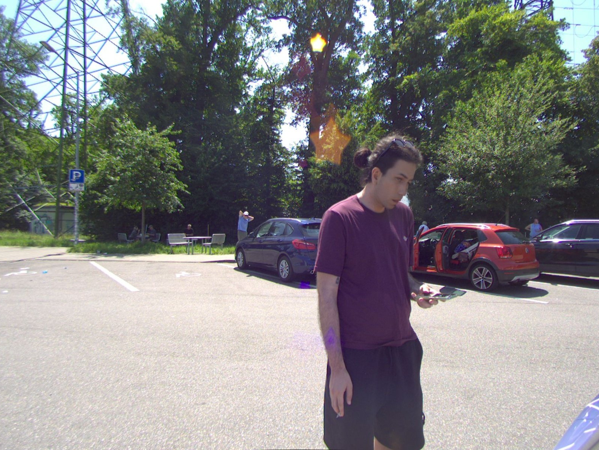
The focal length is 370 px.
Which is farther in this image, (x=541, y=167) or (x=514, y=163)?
(x=514, y=163)

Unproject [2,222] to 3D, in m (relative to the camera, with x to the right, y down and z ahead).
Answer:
(-36.91, -0.37, 46.36)

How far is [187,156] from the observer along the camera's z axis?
2692 centimetres

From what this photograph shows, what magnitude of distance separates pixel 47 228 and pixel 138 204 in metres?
26.1

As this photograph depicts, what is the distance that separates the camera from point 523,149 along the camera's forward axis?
1586 centimetres

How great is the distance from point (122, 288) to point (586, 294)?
9.83 m

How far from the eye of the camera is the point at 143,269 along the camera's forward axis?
11.4 metres

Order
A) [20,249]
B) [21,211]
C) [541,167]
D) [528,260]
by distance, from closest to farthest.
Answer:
1. [528,260]
2. [541,167]
3. [20,249]
4. [21,211]

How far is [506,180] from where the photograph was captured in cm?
1740

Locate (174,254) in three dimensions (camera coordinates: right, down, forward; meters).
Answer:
(-5.35, 1.20, 15.95)

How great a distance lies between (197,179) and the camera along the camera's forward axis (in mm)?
26460

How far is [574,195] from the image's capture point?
19302 mm

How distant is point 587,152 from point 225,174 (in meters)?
22.8

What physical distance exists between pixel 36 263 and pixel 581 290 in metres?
16.2

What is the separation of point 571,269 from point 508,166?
8.52 m

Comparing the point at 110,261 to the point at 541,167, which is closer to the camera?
the point at 110,261

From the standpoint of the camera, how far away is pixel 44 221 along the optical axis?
37820 mm

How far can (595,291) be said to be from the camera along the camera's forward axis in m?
8.16

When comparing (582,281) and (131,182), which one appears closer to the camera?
(582,281)

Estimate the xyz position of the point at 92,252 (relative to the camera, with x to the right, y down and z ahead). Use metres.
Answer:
(-9.19, 1.15, 16.55)

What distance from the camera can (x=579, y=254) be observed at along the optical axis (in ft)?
30.1

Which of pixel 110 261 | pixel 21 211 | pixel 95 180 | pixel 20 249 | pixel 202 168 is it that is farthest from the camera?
pixel 21 211

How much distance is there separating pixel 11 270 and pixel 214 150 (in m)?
17.4
